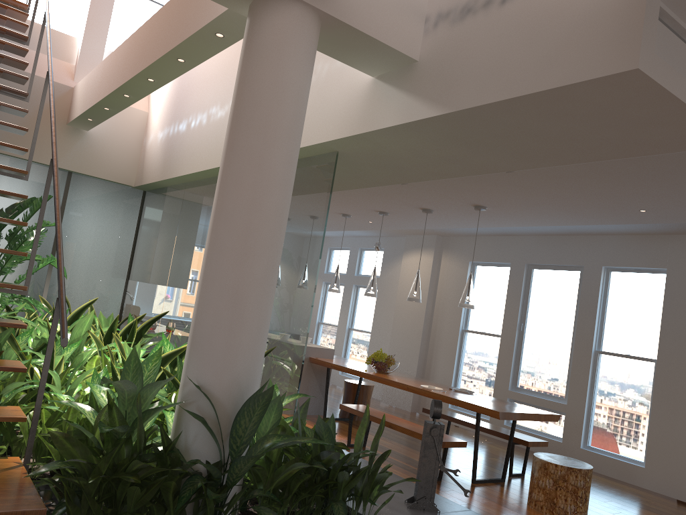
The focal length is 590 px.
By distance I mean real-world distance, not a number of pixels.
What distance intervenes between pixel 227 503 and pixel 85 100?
431 cm

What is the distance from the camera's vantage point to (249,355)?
95.2 inches

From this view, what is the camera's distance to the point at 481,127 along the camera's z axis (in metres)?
2.79

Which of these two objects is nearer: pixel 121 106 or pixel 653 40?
pixel 653 40

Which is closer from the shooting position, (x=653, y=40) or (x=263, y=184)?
(x=653, y=40)

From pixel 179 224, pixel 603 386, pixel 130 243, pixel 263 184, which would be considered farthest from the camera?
pixel 603 386

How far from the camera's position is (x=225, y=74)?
192 inches

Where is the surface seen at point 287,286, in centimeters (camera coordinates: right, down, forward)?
(-36, 19, 378)

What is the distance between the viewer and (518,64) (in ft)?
7.88

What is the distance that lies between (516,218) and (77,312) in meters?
4.19

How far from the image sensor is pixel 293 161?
8.34 ft

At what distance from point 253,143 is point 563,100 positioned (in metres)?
1.25

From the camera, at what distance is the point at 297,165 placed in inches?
156

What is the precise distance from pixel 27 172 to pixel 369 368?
14.7ft

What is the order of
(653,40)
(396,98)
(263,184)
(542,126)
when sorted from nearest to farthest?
(653,40) → (263,184) → (542,126) → (396,98)

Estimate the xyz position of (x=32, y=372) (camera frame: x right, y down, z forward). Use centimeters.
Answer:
(-160, 59, 305)

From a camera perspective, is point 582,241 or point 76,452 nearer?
point 76,452

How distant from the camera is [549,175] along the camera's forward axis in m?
4.32

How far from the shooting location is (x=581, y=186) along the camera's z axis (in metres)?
4.46

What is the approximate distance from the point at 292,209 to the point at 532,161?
5.06ft

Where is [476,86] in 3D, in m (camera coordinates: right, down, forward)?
(0.58, -0.74, 2.57)

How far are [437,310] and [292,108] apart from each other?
270 inches

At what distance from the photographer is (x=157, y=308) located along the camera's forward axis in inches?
218
